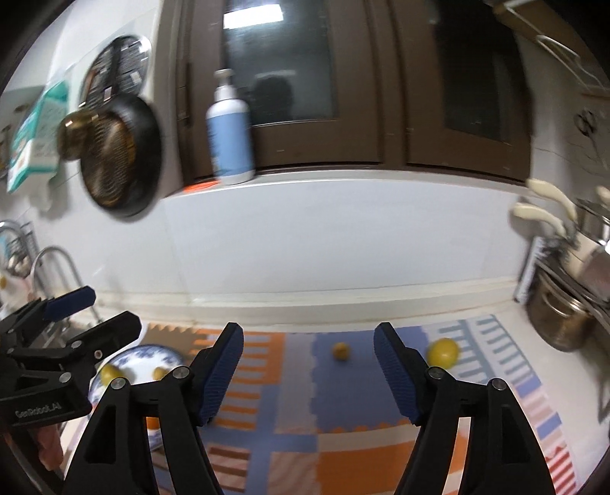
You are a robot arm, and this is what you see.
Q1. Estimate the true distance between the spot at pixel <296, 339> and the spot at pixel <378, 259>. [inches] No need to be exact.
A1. approximately 7in

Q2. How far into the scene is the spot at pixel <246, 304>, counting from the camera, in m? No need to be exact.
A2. approximately 0.41m

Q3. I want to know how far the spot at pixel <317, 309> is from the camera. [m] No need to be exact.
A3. approximately 0.40m

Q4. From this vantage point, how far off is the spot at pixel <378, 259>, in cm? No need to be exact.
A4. approximately 37cm

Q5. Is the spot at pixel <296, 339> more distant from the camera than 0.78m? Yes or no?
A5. no

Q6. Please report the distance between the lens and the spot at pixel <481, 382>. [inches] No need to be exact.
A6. approximately 10in

